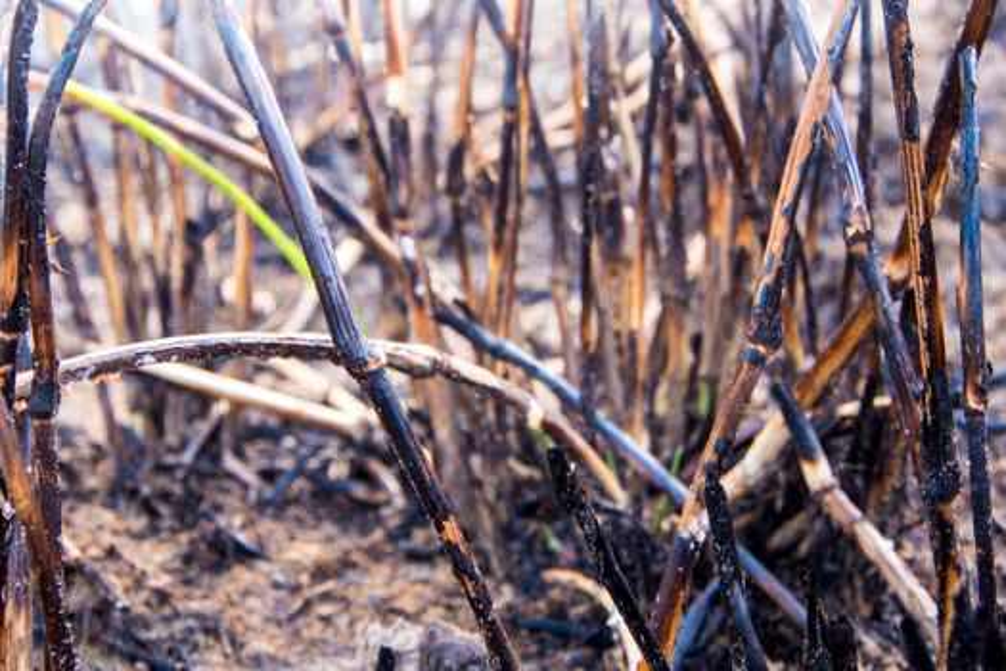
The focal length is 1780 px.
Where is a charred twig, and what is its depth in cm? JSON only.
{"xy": [976, 346], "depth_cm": 48.9}
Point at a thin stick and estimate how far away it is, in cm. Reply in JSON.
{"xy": [317, 349], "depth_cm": 49.8}
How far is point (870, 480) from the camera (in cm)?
62.9
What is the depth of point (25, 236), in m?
0.466
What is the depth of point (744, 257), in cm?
69.5
